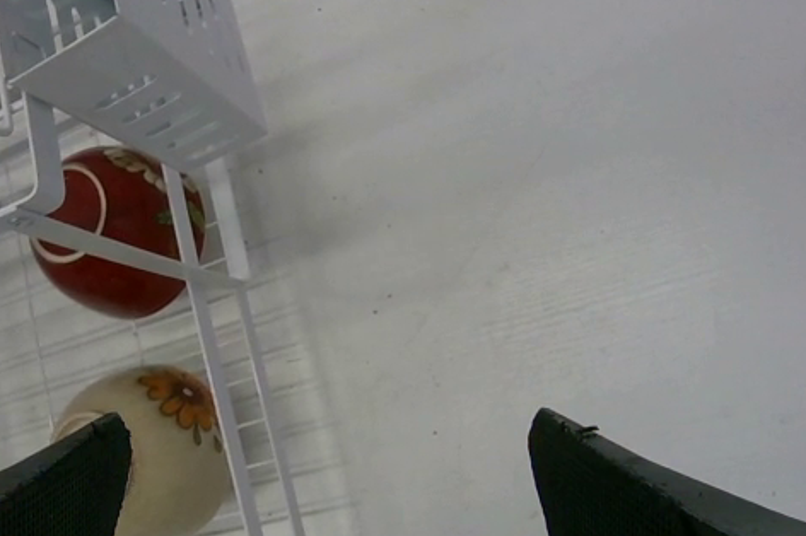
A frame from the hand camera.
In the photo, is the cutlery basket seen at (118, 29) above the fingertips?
Yes
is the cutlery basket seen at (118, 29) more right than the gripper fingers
No
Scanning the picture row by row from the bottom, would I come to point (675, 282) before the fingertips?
No
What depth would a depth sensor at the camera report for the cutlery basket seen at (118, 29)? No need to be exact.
9 inches
